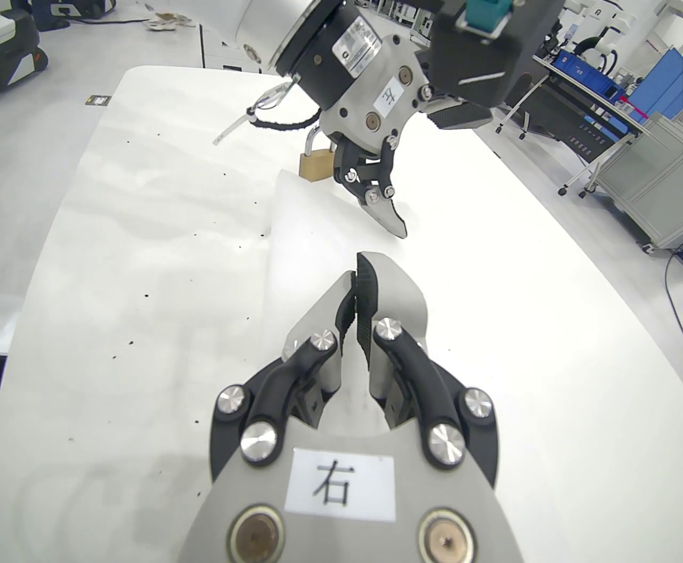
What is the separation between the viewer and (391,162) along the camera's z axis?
186 mm

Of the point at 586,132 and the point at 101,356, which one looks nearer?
the point at 101,356

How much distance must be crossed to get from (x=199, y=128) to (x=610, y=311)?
558 millimetres

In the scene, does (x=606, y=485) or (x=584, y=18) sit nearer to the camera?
(x=606, y=485)

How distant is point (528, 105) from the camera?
2890mm

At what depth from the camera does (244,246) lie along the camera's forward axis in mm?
224

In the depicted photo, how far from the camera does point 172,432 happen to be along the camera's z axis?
13.7 cm

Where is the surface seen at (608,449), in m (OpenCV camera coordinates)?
(0.212, 0.151, 0.188)

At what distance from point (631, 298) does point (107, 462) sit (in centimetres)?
260.1

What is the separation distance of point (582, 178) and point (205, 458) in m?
3.897

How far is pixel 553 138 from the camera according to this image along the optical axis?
136.97 inches

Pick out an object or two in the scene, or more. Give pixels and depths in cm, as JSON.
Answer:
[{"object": "brass padlock", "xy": [317, 162], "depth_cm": 28.1}]

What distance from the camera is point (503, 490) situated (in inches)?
6.10

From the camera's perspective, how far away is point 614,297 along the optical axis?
0.315 meters

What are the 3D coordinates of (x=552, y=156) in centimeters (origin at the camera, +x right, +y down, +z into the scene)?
(242.9, -132.7, 296.4)

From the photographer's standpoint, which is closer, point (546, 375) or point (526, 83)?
point (546, 375)

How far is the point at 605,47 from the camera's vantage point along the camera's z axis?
2.682 metres

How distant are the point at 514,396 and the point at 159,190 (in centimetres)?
36.8
